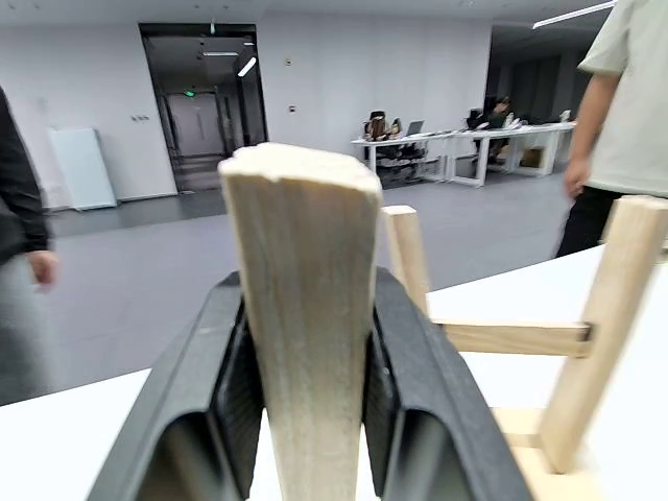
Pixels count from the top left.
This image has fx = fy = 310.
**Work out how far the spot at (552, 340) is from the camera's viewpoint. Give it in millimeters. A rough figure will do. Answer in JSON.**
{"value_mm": 209}

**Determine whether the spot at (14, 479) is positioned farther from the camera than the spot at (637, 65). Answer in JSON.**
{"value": false}

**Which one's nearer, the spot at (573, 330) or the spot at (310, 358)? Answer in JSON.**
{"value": "spot at (310, 358)"}

